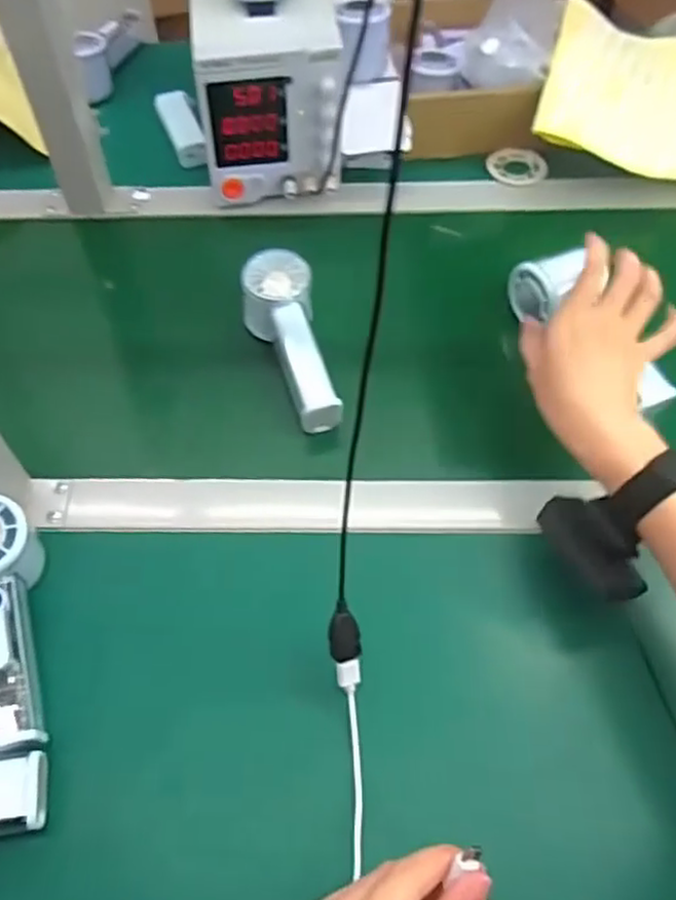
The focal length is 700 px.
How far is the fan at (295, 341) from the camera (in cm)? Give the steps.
Edge pixels: (266, 249), (310, 434)
True span ≈ 15.4 cm
Span in the image = √((310 − 266)² + (434 − 249)²) = 190 px
Depth = focal length × true span ÷ span in the image = 700 × 15.4 ÷ 190 = 56.7 cm
